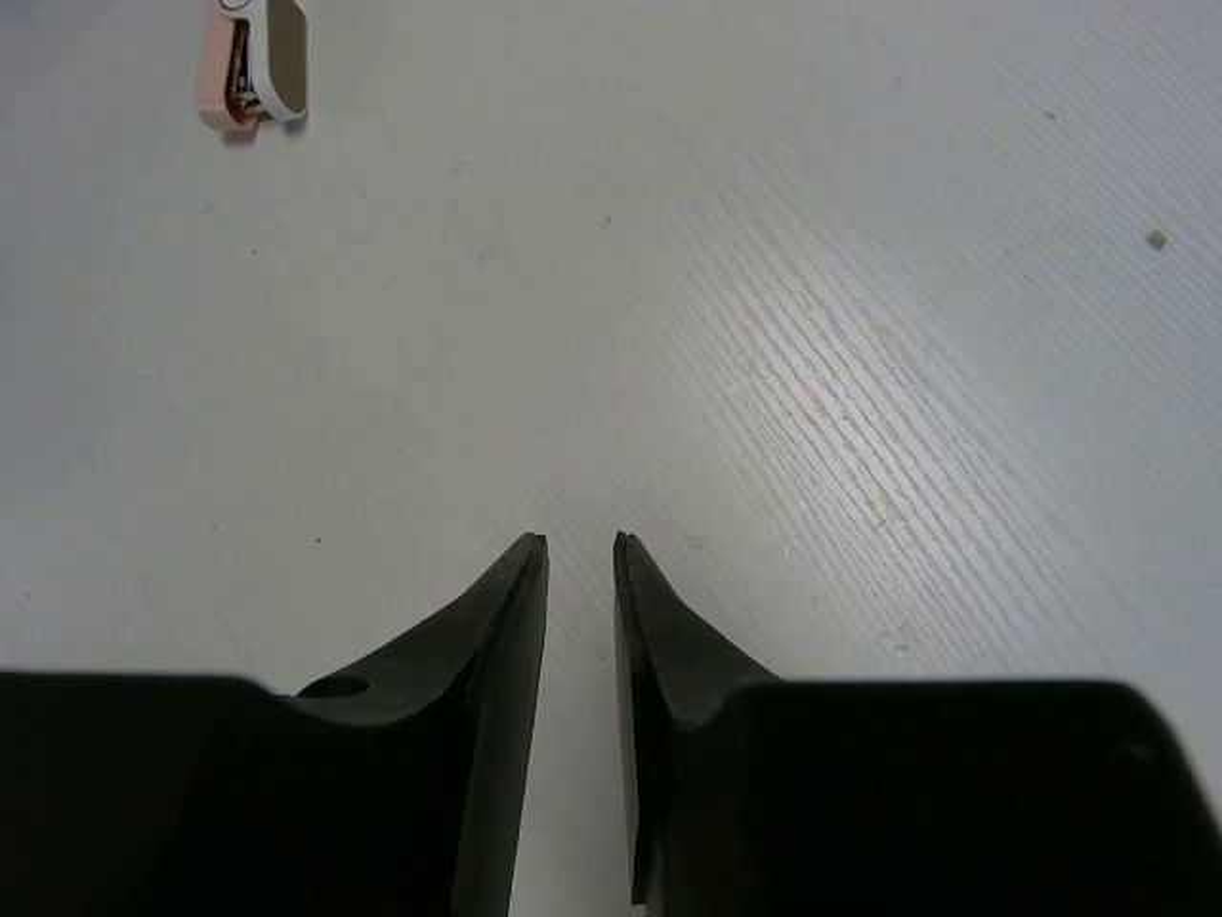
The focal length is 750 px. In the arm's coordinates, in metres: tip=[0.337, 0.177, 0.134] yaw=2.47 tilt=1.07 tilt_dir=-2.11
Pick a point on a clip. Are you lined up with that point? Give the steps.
Clip: pixel (252, 62)
Going straight down, the gripper lands at: (672, 572)
Offset right in the picture ≈ -0.170 m
Offset up in the picture ≈ 0.209 m
Picture right, in the arm's axes = (cos(yaw), sin(yaw)) = (cos(2.47), sin(2.47)) = (-0.783, 0.622)
Picture up, in the arm's axes = (-sin(yaw), cos(yaw)) = (-0.622, -0.783)
Move = offset right · picture right + offset up · picture up = -0.170 · (-0.783, 0.622) + 0.209 · (-0.622, -0.783) = (0.003, -0.269) m
New position = tip + move = (0.337, 0.177) + (0.003, -0.269) = (0.340, -0.092) m
Length of the move = √(0.003² + (-0.269)²) = 0.269 m
Lined up (within 0.02 m)? 0.269 ≥ 0.02, so no
